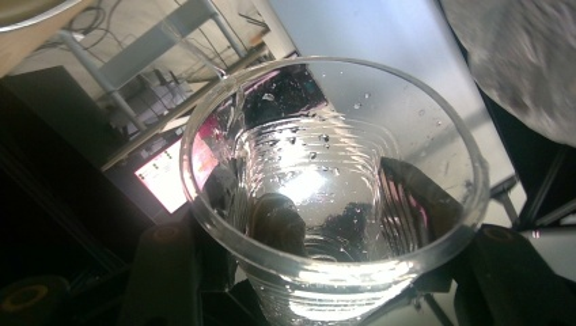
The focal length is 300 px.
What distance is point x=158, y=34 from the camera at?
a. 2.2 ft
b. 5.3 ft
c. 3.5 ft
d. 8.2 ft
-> b. 5.3 ft
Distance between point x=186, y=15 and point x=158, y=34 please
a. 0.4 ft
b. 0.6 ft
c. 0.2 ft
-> b. 0.6 ft
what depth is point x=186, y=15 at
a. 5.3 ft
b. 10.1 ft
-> a. 5.3 ft
